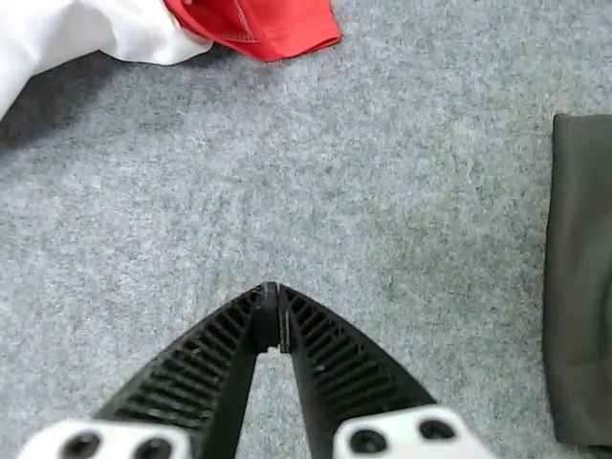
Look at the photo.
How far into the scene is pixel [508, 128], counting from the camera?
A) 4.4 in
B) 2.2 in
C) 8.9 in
C
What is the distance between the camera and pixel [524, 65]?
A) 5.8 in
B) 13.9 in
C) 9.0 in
C
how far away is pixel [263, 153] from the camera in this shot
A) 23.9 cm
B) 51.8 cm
A
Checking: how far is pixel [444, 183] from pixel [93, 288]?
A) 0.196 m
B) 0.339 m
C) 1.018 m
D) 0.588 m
A
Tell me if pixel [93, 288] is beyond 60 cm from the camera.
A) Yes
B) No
B
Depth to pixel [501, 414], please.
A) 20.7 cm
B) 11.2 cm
A
